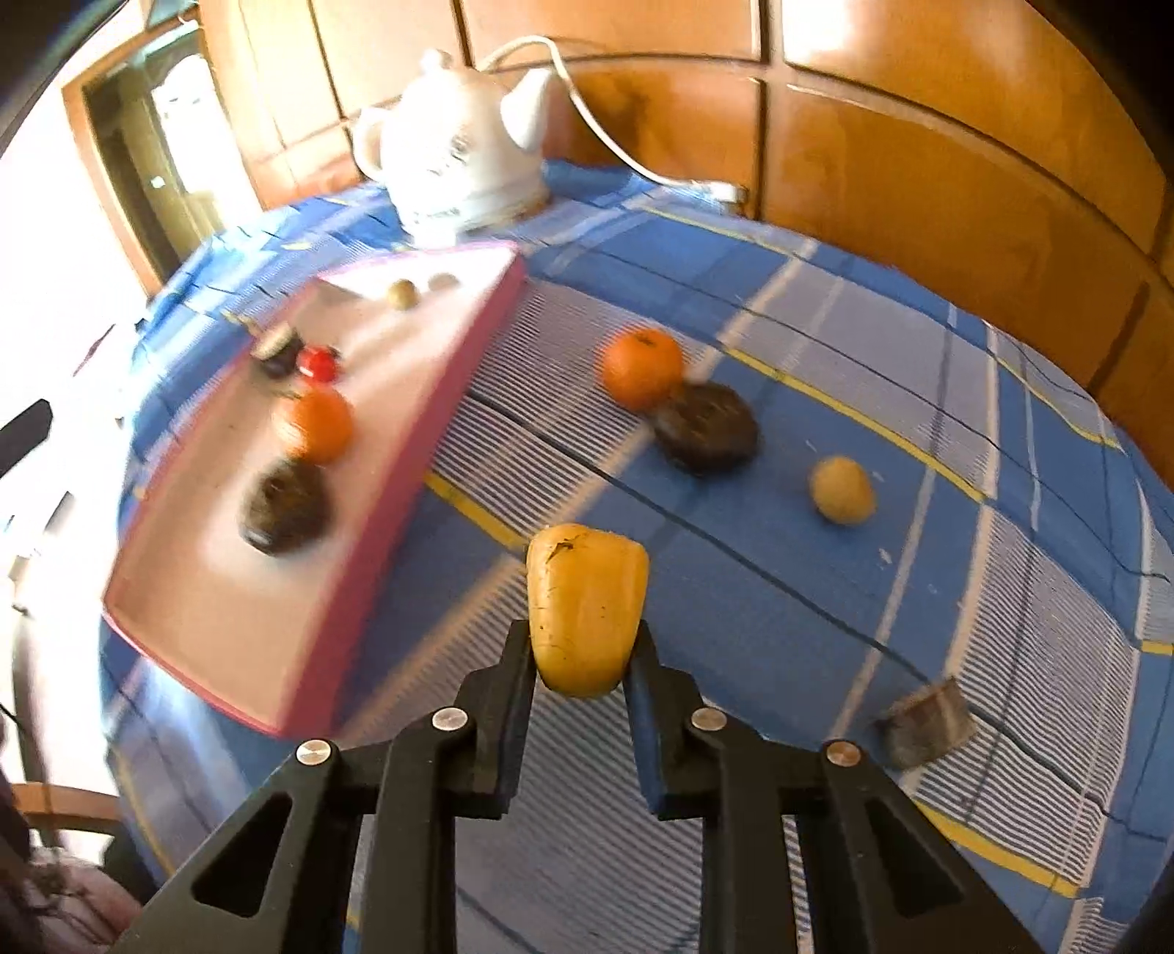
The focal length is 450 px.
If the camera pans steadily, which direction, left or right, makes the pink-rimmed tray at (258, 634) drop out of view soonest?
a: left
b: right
b
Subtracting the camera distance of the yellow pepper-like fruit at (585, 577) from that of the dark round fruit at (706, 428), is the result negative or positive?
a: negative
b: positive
b
